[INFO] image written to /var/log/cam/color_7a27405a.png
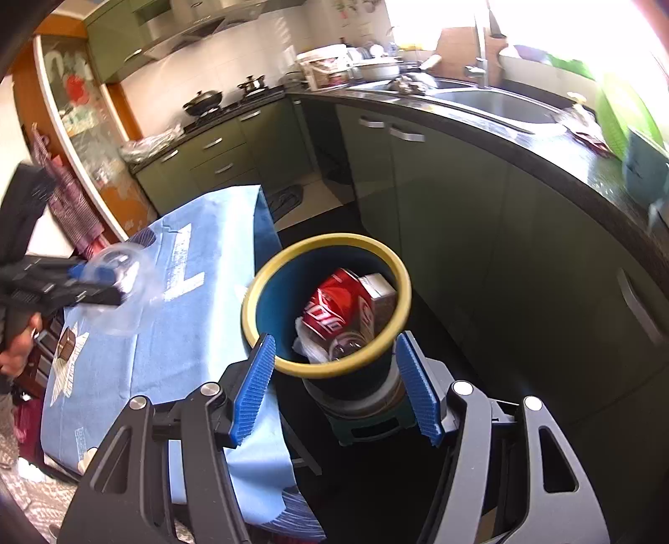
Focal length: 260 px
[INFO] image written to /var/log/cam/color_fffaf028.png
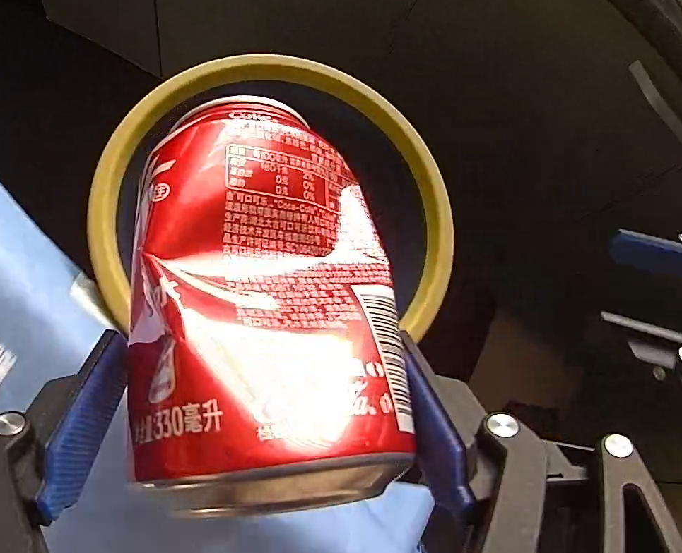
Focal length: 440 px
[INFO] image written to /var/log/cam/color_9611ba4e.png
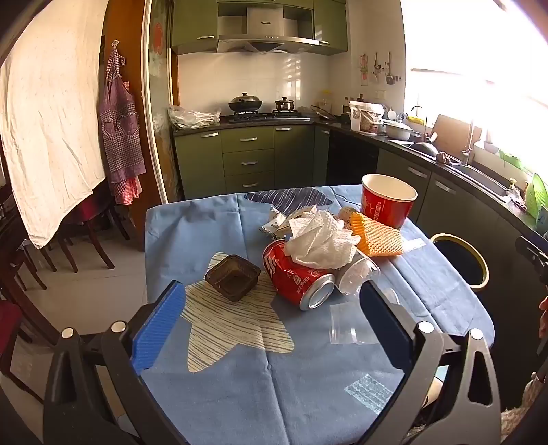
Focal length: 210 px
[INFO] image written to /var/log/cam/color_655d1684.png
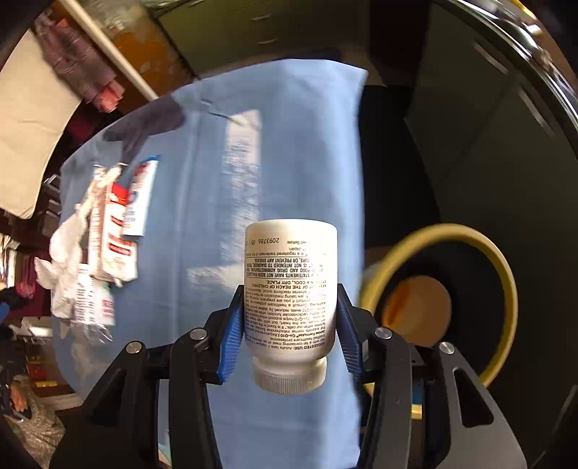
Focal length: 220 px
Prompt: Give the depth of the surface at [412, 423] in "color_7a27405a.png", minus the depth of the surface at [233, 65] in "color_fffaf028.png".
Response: 0.412m

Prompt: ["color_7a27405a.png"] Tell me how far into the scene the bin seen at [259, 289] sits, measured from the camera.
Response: About 0.379m

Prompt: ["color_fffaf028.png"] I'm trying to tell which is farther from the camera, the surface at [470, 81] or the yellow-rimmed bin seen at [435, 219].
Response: The surface at [470, 81]

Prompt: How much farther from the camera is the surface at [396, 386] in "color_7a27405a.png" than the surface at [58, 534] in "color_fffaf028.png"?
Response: 0.340m

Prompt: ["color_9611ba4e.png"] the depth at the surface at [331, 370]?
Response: About 0.207m

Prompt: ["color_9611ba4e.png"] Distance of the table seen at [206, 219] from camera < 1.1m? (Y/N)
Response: Y

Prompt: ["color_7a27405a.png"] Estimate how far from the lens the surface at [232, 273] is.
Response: About 0.374m

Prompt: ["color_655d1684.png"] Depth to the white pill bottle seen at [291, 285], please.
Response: About 0.090m

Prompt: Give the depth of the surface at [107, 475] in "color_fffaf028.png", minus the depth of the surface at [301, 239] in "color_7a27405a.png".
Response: -1.349m

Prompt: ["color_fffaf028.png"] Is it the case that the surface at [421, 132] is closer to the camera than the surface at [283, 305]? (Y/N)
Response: N

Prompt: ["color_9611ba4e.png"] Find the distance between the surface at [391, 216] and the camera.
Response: About 0.381m

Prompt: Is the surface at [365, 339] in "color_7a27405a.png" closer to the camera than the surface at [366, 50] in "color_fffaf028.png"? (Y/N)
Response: Y

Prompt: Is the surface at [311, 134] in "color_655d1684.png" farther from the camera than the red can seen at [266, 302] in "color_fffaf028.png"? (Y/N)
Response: Y

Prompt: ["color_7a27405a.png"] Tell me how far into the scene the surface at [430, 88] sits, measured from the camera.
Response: About 0.665m

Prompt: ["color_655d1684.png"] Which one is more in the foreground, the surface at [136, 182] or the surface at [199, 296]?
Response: The surface at [199, 296]

